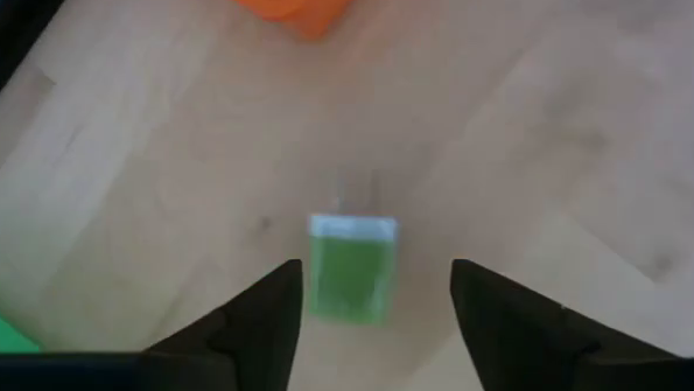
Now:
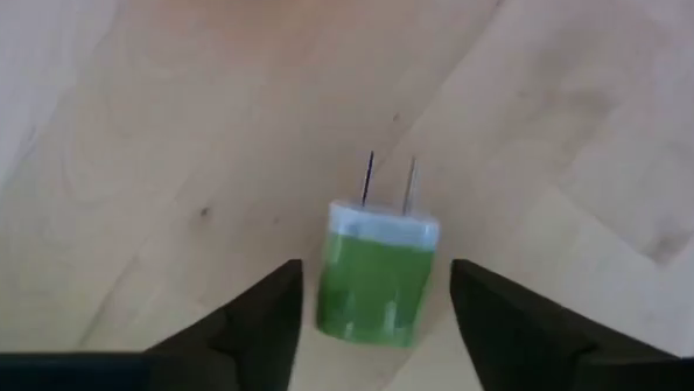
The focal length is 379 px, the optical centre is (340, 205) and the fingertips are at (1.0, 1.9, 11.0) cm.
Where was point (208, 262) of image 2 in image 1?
[263, 262]
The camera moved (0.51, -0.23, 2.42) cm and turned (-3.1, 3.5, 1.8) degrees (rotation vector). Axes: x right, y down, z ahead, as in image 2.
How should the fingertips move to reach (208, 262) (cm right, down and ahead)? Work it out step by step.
Match in image 1: (263, 262)
Lens distortion: small
With the camera's turn undone = (263, 262) rotated by (3.1, -3.5, -1.8) degrees = (241, 245)
Parallax in x = 241 - 208 = 33 px
Pixels from centre = 241 - 340 = -99 px
Depth = (focal length * move right - pixels from centre * move ahead) / parallax = (379 * 0.51 - (-99) * 2.42) / 33 = (193.29 - (-239.58)) / 33 = 432.87 / 33 = 13.1 cm
Right of the camera = (x - centre x) * depth / focal length = (208 - 340) * 13.1 / 379 = -4.6 cm
Down from the camera = (y - centre y) * depth / focal length = (262 - 205) * 13.1 / 379 = 2.0 cm
Offset = (right, down, depth) - fingertips = (-4.6, 2.0, 13.1) - (1.0, 1.9, 11.0) = (-5.6, 0.1, 2.1) cm
Would closing now pinch that exact spot? no
